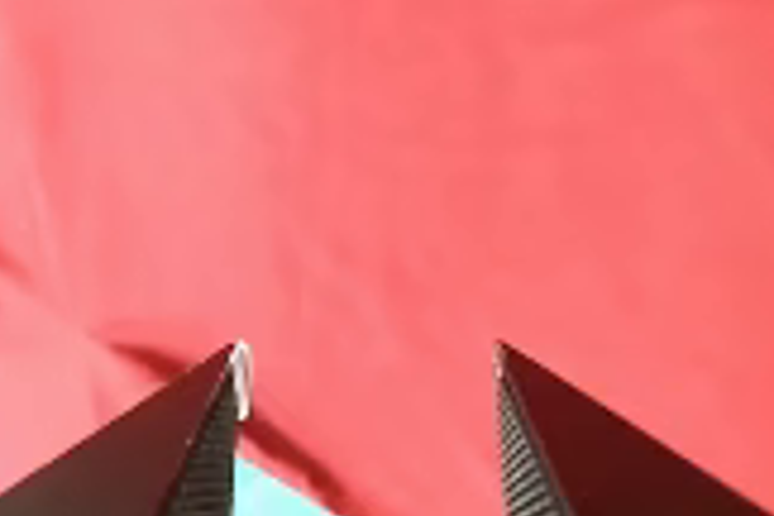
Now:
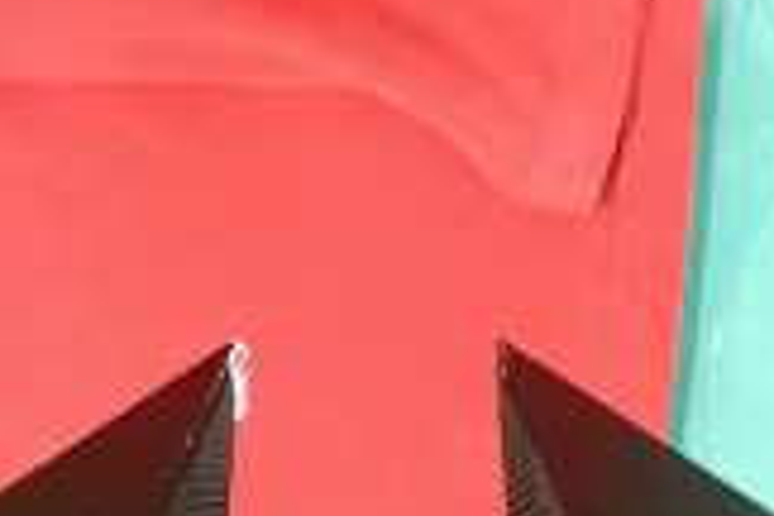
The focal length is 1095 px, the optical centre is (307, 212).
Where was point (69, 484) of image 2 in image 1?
on the gripper
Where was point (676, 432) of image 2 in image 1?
out of view
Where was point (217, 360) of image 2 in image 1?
on the gripper
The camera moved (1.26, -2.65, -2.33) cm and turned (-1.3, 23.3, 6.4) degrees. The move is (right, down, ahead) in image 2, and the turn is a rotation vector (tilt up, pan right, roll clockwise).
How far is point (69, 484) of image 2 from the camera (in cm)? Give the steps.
Match in image 1: it moves with the camera, so can't triangulate
Depth ≈ 11.8 cm
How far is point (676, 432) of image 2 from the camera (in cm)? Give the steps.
Match in image 1: out of view, so can't triangulate
Depth ≈ 31.9 cm
